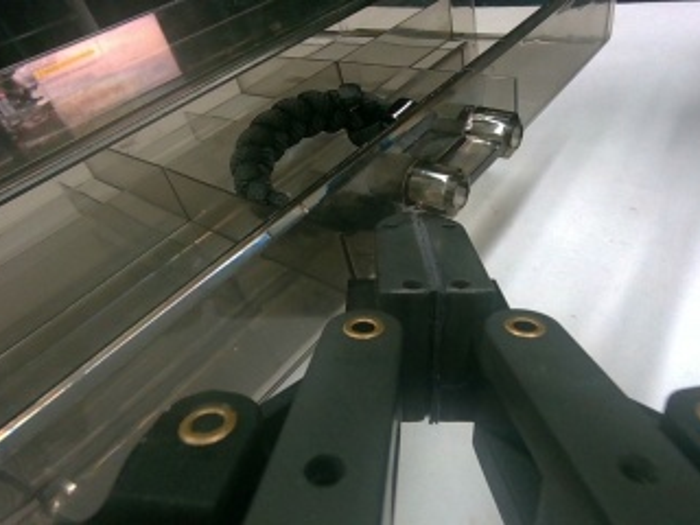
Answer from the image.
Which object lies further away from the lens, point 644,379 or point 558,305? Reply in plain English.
Point 558,305 is the farther one.

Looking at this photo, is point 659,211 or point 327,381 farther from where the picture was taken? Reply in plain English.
It would be point 659,211.

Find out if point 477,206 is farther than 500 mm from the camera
No

